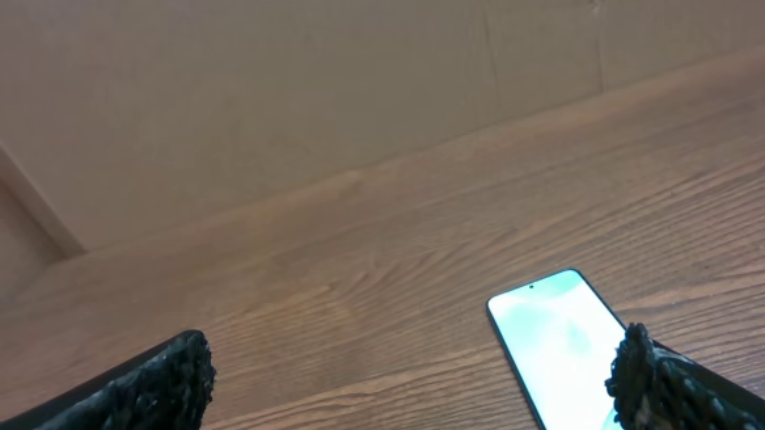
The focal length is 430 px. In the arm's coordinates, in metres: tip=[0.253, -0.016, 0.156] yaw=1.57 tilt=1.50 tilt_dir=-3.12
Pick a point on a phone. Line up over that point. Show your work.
Phone: at (559, 329)
Going straight down, the gripper lands: below the picture
Offset right in the picture: about 0.054 m
Offset up in the picture: about 0.137 m
Picture right, in the arm's axes = (cos(yaw), sin(yaw)) = (cos(1.57), sin(1.57)) = (0.001, 1.000)
Picture up, in the arm's axes = (-sin(yaw), cos(yaw)) = (-1.000, 0.001)
Move = offset right * picture right + offset up * picture up = 0.054 * (0.001, 1.000) + 0.137 * (-1.000, 0.001) = (-0.137, 0.054) m
New position = tip + move = (0.253, -0.016) + (-0.137, 0.054) = (0.116, 0.038) m
Length of the move = sqrt((-0.137)^2 + 0.054^2) = 0.147 m
Lined up before moving (within 0.02 m)? 0.147 >= 0.02, so no
